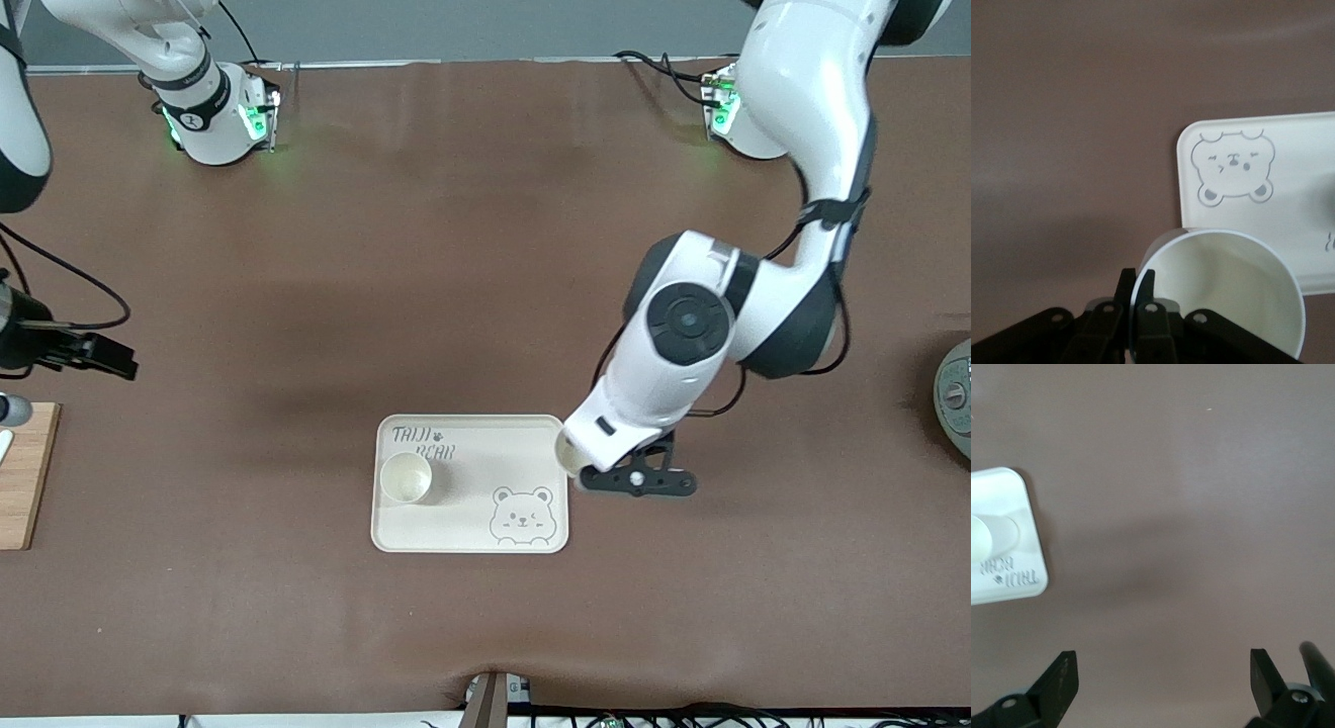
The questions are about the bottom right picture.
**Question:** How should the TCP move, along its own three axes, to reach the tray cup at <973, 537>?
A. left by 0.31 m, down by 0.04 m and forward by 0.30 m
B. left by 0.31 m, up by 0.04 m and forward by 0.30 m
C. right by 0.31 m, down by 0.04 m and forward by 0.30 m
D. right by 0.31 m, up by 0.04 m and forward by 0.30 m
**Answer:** B. left by 0.31 m, up by 0.04 m and forward by 0.30 m

